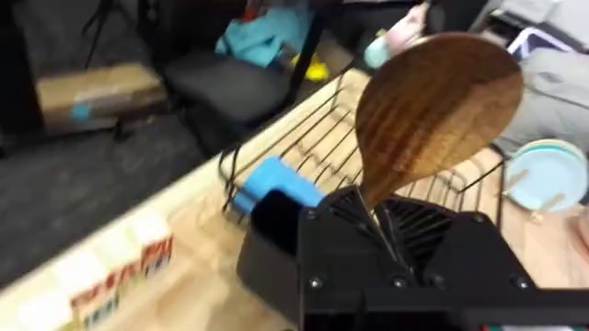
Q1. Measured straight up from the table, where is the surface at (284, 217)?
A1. Approximately 10.1 centimetres

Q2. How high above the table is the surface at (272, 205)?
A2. Approximately 11.2 centimetres

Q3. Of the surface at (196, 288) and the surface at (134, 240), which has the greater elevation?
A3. The surface at (134, 240)

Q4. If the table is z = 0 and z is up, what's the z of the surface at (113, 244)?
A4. Approximately 5.9 centimetres

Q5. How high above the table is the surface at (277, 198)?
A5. Approximately 12.0 centimetres

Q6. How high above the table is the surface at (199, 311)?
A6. Approximately 0.0 centimetres

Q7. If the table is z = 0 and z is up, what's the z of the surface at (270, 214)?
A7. Approximately 9.9 centimetres

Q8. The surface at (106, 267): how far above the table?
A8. Approximately 6.0 centimetres

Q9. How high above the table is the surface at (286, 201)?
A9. Approximately 12.1 centimetres

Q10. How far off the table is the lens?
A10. Approximately 33.4 centimetres

